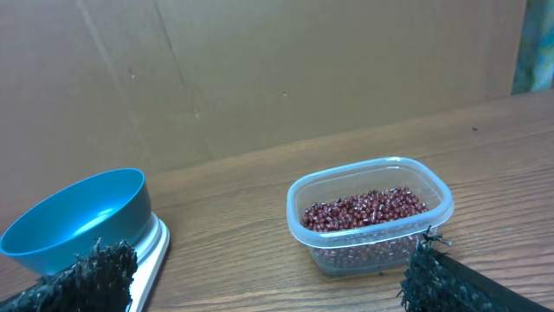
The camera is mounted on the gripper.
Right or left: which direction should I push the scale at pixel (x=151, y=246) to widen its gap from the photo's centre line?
Left
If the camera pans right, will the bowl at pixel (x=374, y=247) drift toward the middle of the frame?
Yes
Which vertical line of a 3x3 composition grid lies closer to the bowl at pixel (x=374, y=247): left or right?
Right
